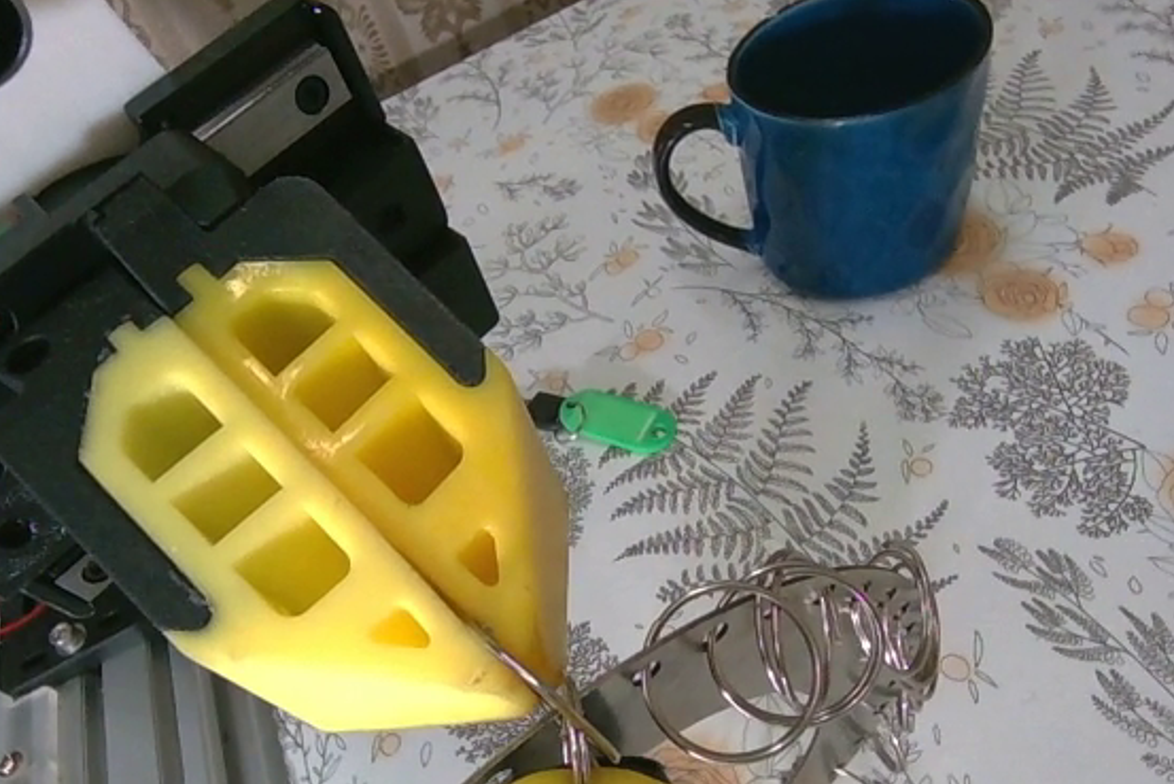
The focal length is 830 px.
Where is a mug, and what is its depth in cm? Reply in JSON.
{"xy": [854, 139], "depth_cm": 26.9}
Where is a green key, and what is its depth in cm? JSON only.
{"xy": [610, 421], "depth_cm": 32.7}
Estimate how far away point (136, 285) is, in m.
0.11
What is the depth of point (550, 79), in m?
0.51
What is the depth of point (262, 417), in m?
0.10
